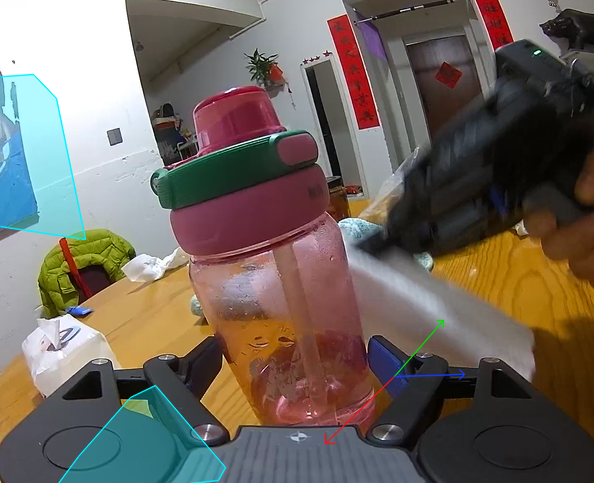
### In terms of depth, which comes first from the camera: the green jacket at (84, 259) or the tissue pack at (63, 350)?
tissue pack

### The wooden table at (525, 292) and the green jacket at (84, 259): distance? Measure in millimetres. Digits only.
1580

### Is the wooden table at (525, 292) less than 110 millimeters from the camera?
nope

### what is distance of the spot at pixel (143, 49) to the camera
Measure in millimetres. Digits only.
2837

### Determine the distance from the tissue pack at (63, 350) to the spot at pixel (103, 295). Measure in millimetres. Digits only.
415

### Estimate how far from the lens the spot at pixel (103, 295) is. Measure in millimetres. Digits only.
599

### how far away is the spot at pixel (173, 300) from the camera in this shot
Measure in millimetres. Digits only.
452

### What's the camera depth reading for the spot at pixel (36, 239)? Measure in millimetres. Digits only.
1159

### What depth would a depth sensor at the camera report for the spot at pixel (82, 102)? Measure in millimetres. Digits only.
1379

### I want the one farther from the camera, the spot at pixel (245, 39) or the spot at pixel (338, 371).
spot at pixel (245, 39)

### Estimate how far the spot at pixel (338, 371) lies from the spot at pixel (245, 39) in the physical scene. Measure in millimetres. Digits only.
3774

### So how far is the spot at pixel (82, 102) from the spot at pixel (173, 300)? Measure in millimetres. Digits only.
1707

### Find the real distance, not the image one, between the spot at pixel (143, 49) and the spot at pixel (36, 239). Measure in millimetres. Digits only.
2883

